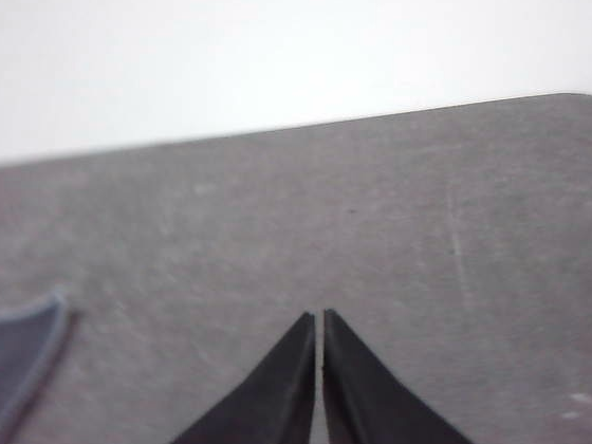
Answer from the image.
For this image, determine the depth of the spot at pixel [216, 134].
730 millimeters.

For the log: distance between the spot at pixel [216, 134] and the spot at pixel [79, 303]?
397 millimeters.

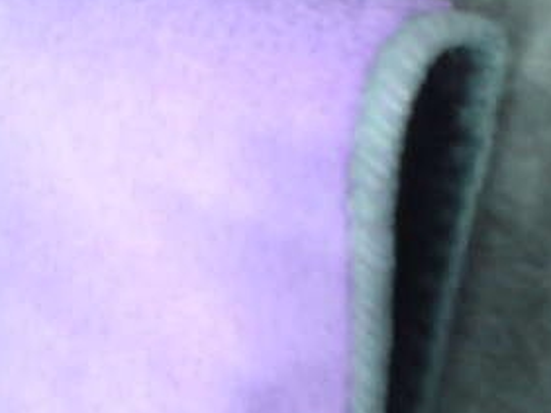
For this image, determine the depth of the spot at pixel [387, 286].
105 millimeters.

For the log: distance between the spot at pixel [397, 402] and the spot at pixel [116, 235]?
63 millimeters.

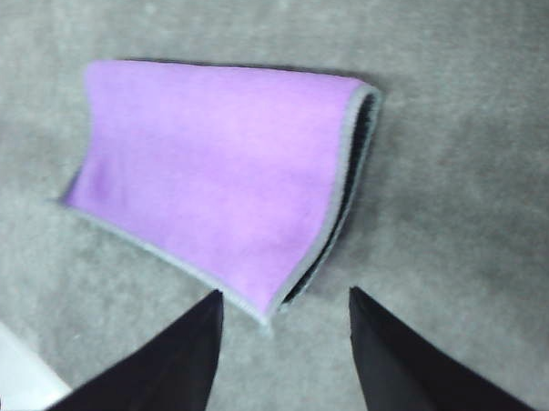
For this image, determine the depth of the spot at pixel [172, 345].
90 millimeters.

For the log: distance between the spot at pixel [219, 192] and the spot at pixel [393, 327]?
161 millimeters.

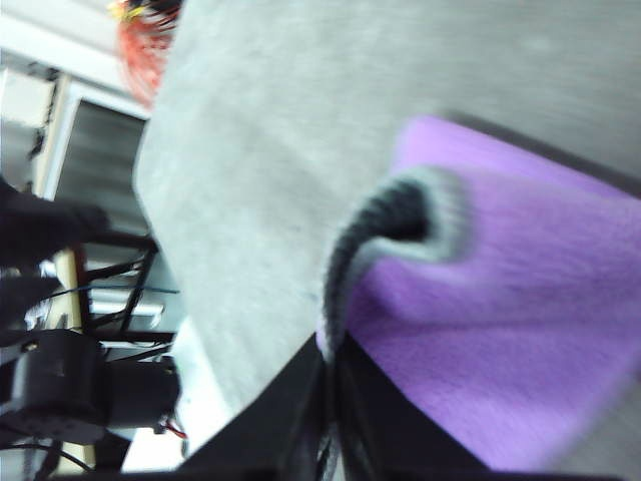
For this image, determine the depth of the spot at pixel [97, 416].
368 millimeters.

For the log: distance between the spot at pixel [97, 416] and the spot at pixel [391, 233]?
342 millimeters.

